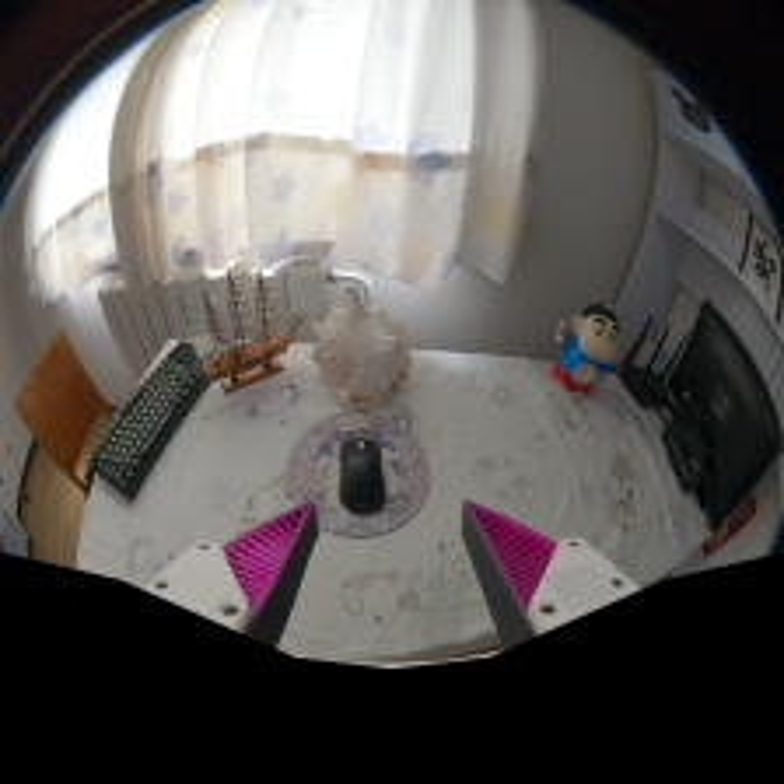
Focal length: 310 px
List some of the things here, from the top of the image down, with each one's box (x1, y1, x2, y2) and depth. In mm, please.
1. white radiator: [98, 259, 371, 378]; 722 mm
2. wooden model ship: [203, 270, 304, 392]; 511 mm
3. large white seashell: [312, 287, 410, 410]; 511 mm
4. cartoon boy figurine: [553, 304, 620, 392]; 551 mm
5. round purple mouse pad: [287, 413, 430, 539]; 464 mm
6. black computer mouse: [340, 438, 385, 514]; 423 mm

